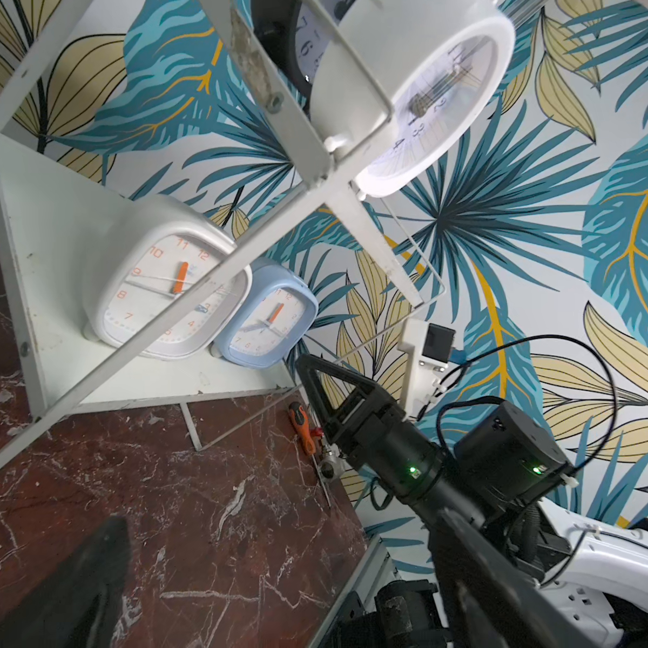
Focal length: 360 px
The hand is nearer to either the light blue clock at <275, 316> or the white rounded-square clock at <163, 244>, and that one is the white rounded-square clock.
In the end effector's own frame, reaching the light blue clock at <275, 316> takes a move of 0.2 inches left, 2.3 inches down and 9.5 inches forward.
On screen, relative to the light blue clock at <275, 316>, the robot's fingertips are lower.
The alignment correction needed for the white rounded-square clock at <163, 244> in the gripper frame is 2.6 inches left and 1.2 inches up.
